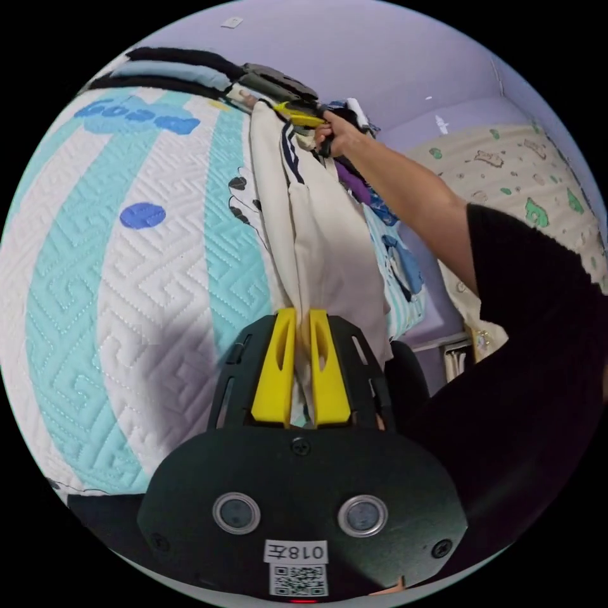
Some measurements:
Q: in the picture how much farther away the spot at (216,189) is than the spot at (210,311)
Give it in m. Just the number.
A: 0.043
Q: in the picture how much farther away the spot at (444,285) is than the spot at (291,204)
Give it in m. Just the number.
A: 0.827
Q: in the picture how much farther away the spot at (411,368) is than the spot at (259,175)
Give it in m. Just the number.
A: 0.256
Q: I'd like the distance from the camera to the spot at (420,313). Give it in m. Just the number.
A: 1.122
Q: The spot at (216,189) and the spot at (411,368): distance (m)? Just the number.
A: 0.630
